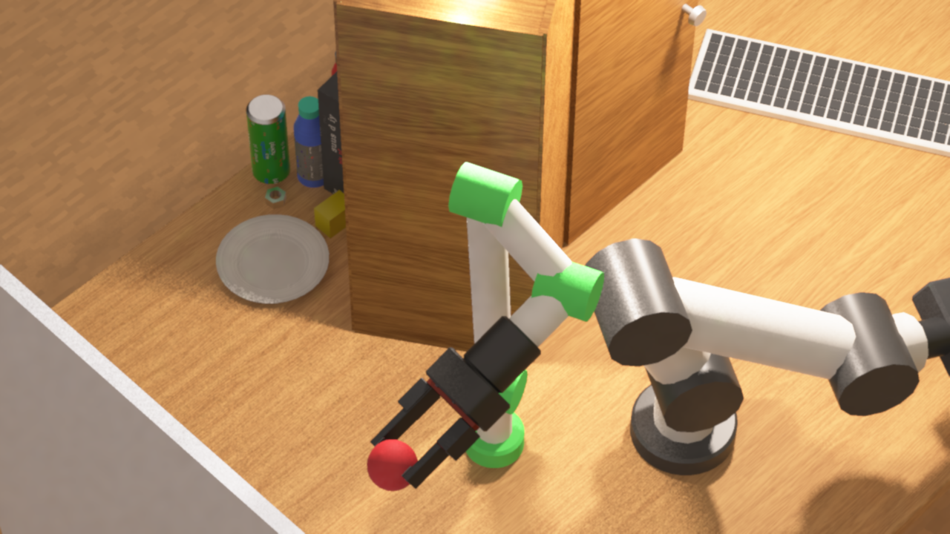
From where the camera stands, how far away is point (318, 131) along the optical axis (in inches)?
136.03

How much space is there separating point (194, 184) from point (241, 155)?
110 millimetres

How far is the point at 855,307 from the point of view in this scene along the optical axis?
310.8 cm

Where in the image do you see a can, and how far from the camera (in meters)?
[268,139], 3.461 meters

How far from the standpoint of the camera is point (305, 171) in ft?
11.528

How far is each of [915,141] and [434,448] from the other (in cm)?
108.3

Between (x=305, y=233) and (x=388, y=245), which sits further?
(x=305, y=233)

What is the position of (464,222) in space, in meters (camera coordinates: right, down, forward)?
(-0.013, -0.054, 3.156)

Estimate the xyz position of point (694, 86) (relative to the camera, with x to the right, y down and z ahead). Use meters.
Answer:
(0.310, -0.256, 3.637)

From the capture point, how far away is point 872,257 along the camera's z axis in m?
3.466

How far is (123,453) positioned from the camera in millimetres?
3054

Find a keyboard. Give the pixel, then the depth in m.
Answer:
(823, 91), 3.628 m

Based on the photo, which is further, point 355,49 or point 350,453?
point 350,453

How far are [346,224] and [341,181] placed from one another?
11.33 inches

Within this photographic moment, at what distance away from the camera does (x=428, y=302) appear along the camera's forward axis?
3.300m

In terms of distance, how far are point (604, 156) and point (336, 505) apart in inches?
23.26

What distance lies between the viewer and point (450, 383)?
2.812m

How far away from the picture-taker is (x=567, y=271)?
2818 millimetres

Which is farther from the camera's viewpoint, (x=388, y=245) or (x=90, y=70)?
(x=90, y=70)
